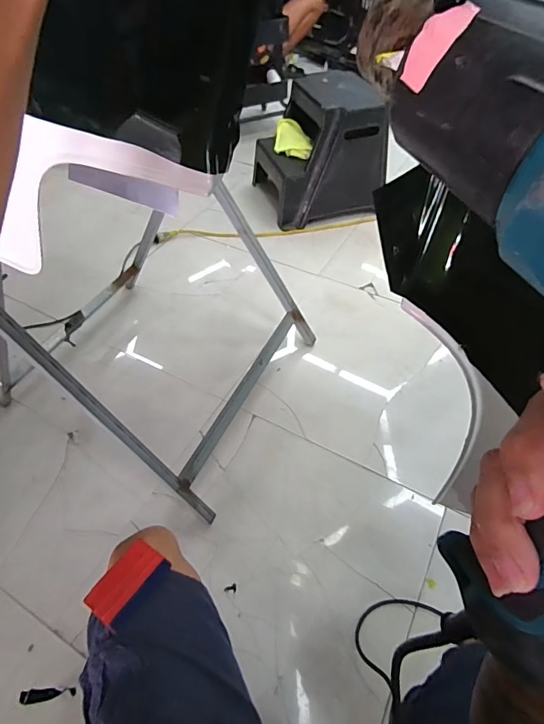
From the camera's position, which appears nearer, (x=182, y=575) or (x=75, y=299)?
(x=182, y=575)

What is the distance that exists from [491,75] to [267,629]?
89.6 centimetres

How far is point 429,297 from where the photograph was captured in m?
0.253

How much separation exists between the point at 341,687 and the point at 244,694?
0.271m

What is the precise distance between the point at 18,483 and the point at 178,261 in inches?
36.98

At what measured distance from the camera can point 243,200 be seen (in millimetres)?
1970

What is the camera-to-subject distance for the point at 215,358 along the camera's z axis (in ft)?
3.753

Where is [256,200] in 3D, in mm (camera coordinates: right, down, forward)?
(-75, -758, 1959)

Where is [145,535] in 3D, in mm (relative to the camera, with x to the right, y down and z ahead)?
(-187, 257, 617)

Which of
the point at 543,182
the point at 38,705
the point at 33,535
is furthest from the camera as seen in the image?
the point at 33,535

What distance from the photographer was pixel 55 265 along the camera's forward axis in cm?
129.3

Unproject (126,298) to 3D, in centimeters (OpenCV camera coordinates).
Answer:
(-47.6, -20.8, 136.2)

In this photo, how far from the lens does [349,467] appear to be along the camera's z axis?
3.265 feet

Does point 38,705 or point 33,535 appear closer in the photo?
point 38,705

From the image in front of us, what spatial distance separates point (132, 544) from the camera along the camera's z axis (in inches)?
23.49

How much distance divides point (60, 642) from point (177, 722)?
0.444 m

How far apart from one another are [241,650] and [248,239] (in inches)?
35.48

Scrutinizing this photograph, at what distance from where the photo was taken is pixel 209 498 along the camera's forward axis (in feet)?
3.143

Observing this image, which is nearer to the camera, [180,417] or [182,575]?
[182,575]

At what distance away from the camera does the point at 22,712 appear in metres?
0.700

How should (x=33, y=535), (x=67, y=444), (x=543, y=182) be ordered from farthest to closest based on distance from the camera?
1. (x=67, y=444)
2. (x=33, y=535)
3. (x=543, y=182)

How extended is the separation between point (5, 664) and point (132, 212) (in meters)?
1.294

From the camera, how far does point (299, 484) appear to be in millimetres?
985
